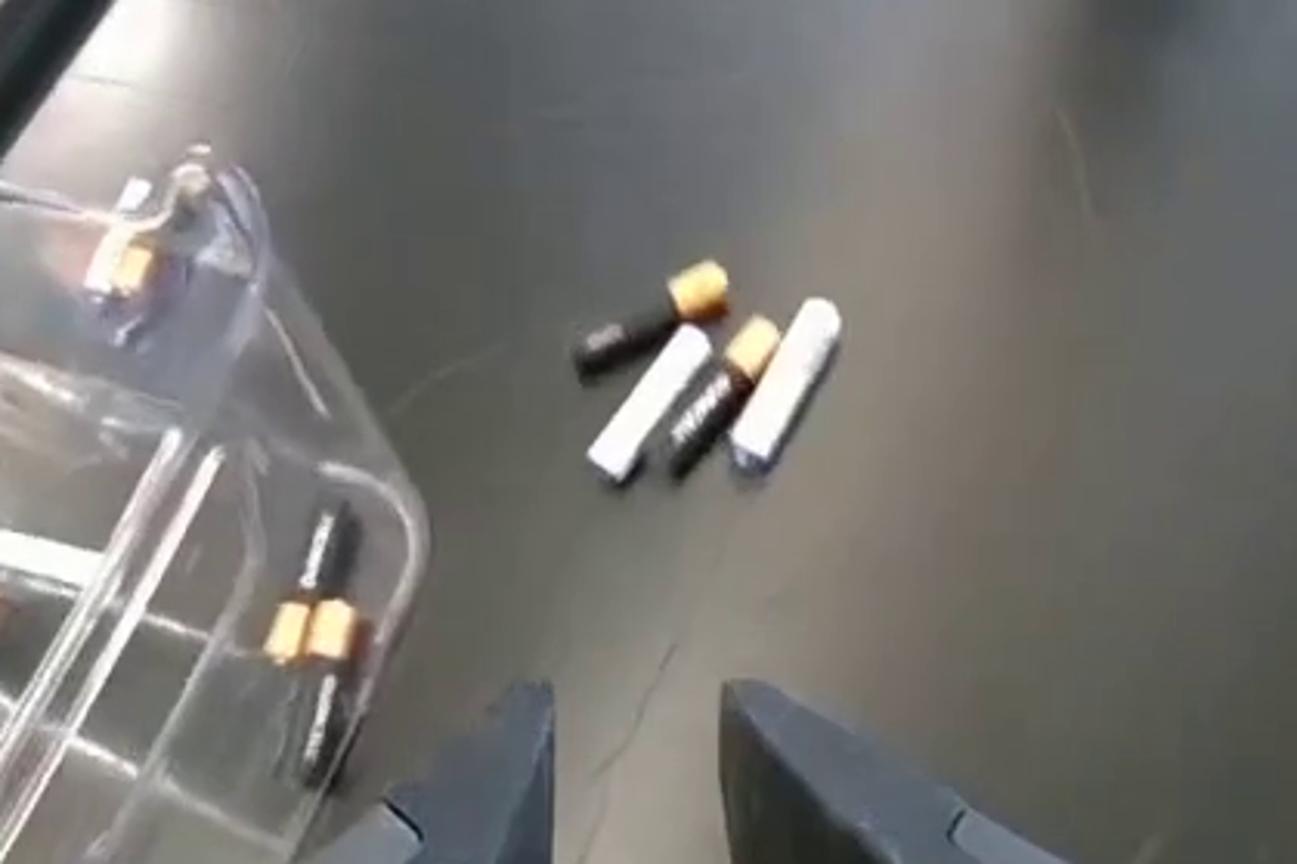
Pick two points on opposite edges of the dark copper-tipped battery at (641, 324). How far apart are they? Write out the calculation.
True size: about 4.5 cm
Edge pixels: (574, 361), (726, 278)
Apparent size = sqrt((726 - 574)^2 + (361 - 278)^2) = 173 px
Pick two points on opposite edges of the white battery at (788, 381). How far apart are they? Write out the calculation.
True size: about 4.8 cm
Edge pixels: (739, 469), (832, 305)
Apparent size = sqrt((832 - 739)^2 + (469 - 305)^2) = 189 px
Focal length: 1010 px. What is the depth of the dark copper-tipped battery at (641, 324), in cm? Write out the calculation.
Depth = focal length * true size / apparent size = 1010 * 4.5 / 173 = 26.3 cm
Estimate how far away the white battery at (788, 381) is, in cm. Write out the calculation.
Depth = focal length * true size / apparent size = 1010 * 4.8 / 189 = 25.7 cm
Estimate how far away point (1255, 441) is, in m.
0.22
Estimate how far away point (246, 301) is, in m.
0.31
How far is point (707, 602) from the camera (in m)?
0.23
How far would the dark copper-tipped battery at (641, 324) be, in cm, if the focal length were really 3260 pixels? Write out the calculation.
Depth = focal length * true size / apparent size = 3260 * 4.5 / 173 = 84.8 cm
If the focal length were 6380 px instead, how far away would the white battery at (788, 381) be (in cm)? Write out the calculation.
Depth = focal length * true size / apparent size = 6380 * 4.8 / 189 = 162.0 cm
